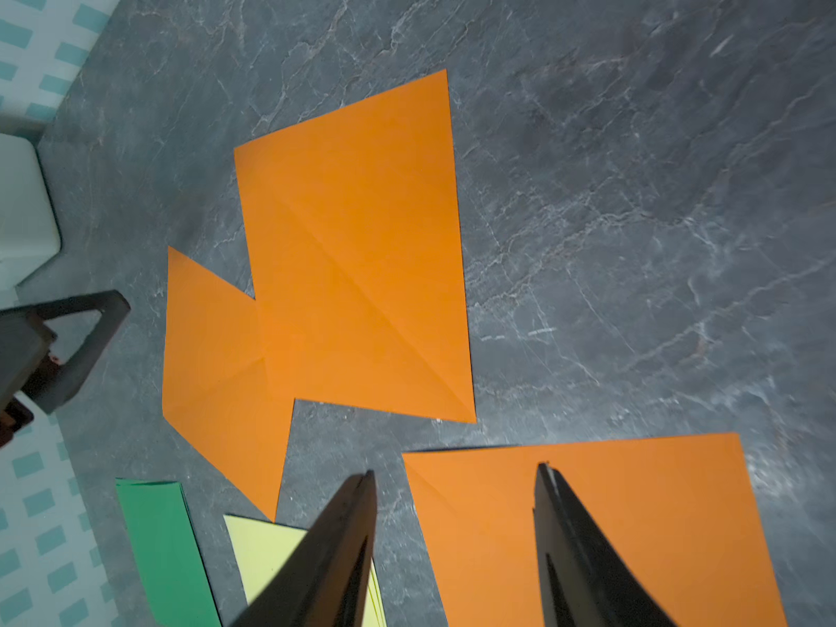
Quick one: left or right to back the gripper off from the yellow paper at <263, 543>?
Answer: right
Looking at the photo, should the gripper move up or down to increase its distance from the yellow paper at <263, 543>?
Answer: up
